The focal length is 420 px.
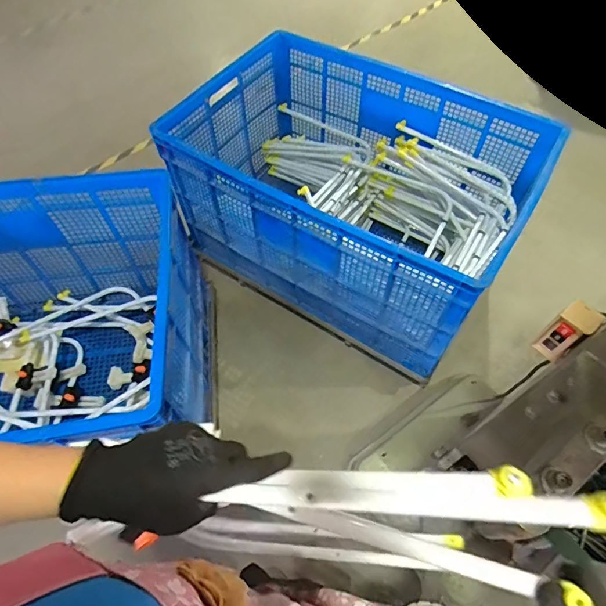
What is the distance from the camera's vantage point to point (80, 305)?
1458 mm

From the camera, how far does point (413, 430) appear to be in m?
1.30

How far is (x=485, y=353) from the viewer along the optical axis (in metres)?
1.52

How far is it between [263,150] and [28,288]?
103.3cm

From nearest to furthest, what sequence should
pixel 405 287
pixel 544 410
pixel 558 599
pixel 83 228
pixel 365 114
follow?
pixel 558 599 → pixel 544 410 → pixel 405 287 → pixel 83 228 → pixel 365 114

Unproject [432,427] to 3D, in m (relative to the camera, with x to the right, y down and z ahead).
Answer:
(0.401, 0.385, 1.306)

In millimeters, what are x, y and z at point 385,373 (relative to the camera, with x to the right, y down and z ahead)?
(293, 252, 1507)

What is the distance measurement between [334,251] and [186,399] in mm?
539

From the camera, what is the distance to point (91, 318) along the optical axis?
139.3cm

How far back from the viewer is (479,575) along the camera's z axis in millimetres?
334

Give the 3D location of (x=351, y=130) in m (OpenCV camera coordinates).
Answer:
(0.189, -0.673, 1.647)

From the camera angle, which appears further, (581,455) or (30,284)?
(30,284)

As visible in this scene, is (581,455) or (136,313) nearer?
(581,455)

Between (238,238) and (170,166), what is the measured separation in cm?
30.6

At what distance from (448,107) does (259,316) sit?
0.95m

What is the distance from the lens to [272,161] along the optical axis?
181.4 centimetres

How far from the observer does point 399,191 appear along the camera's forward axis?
5.066 feet

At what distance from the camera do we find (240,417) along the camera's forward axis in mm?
1474

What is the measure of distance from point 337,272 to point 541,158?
2.347 feet

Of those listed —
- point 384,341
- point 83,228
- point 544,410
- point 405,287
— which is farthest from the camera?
point 384,341

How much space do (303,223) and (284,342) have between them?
1.778 ft

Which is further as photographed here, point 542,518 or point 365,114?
point 365,114

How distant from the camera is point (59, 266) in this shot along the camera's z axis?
140.8 cm
